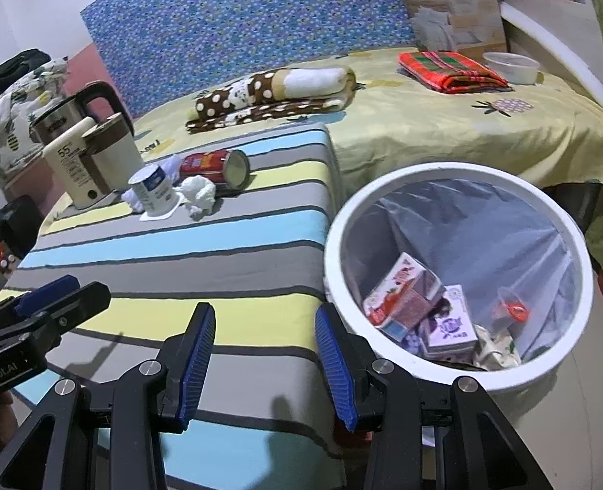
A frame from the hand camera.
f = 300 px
Prompt: Does the spot at [42, 268] or the spot at [35, 293] sit farther from the camera?
Response: The spot at [42, 268]

Prompt: Could you work out the distance between the spot at [32, 193] and the spot at [42, 268]? A rough figure will do.
Response: Roughly 101 cm

Prompt: distance camera the spot at [156, 278]
A rough figure will do.
Response: Roughly 27 cm

